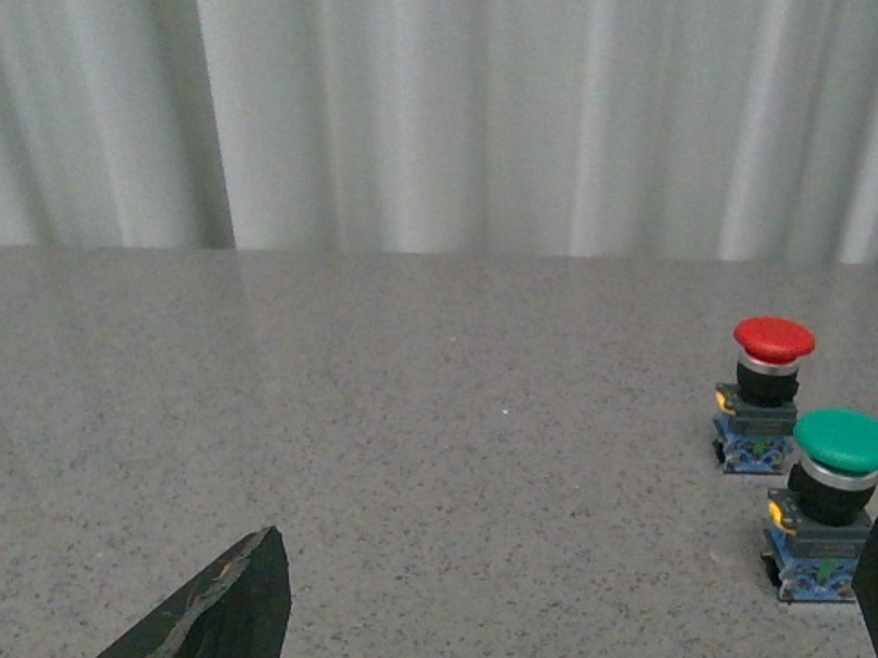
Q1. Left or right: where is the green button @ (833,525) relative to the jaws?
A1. Right

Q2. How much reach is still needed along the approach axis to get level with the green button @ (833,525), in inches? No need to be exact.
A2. 5 inches

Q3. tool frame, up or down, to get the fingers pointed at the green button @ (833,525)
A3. Down

